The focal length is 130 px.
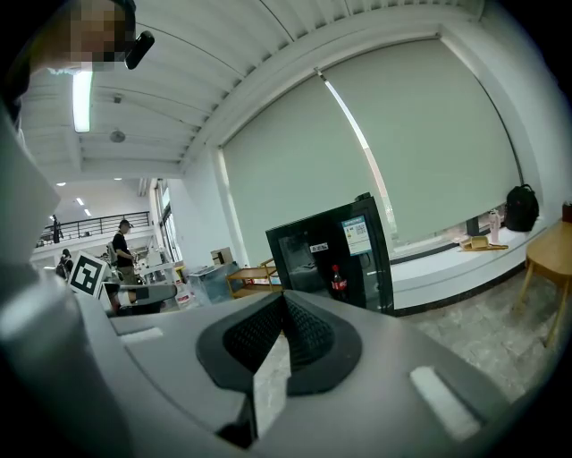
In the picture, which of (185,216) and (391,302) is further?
(185,216)

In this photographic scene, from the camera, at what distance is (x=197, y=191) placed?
2.002 meters

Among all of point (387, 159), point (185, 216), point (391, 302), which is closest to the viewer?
point (391, 302)

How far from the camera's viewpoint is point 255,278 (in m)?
1.186

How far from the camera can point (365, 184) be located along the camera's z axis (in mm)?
1039

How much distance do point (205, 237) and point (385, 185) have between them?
8.094 feet

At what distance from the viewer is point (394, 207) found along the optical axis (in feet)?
3.136

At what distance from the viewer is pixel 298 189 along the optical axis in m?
1.348

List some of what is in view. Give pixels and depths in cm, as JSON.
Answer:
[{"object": "red-labelled bottle", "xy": [337, 279], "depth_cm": 41.7}, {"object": "fridge", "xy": [335, 255], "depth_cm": 40.9}]

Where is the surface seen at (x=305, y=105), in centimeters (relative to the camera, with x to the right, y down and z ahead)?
(22.3, -128.3, 114.8)

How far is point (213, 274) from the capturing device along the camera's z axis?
133.4 centimetres

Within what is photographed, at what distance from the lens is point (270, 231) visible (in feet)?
1.654

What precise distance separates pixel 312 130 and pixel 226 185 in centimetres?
133.3

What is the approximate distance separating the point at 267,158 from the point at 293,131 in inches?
16.63

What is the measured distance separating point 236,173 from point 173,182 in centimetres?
206.2

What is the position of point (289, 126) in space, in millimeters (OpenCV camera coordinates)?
(53, -1079, 1279)

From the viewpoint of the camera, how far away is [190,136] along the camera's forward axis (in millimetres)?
1680

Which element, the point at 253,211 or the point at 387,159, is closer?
the point at 387,159
